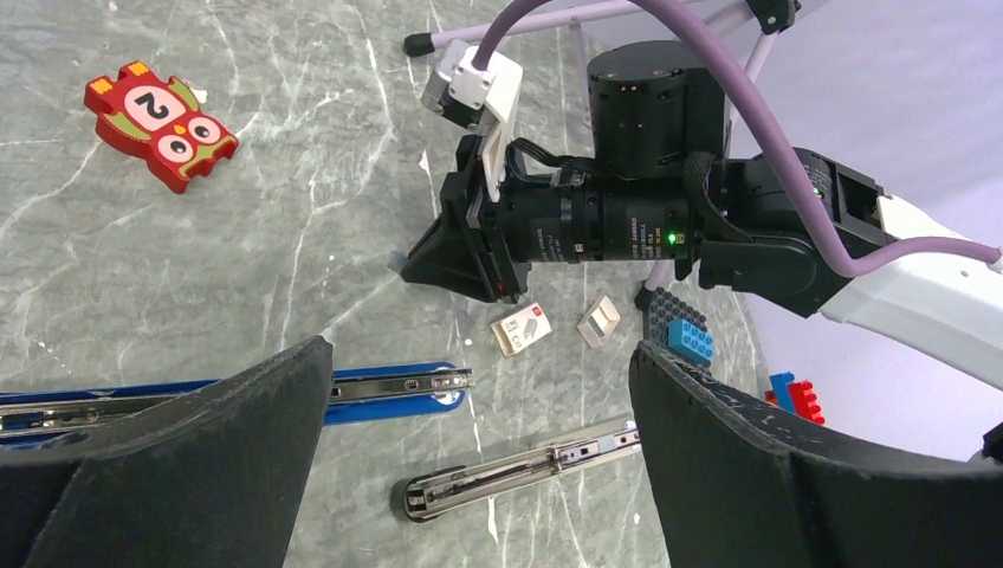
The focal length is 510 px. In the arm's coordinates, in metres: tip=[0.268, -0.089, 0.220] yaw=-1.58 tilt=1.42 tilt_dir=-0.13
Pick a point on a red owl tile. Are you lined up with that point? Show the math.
Red owl tile: pixel (155, 127)
Spot straight below the gripper: (254, 447)
Error right in the picture ≈ -0.103 m
Error up in the picture ≈ 0.164 m
Picture right, in the arm's axes = (cos(yaw), sin(yaw)) = (cos(-1.58), sin(-1.58)) = (-0.009, -1.000)
Picture up, in the arm's axes = (-sin(yaw), cos(yaw)) = (1.000, -0.009)
Move = error right * picture right + error up * picture up = -0.103 * (-0.009, -1.000) + 0.164 * (1.000, -0.009) = (0.165, 0.102) m
Target = tip + move = (0.268, -0.089) + (0.165, 0.102) = (0.433, 0.013) m
Distance to move = sqrt(0.165^2 + 0.102^2) = 0.194 m
Lined up (within 0.02 m)? 0.194 >= 0.02, so no
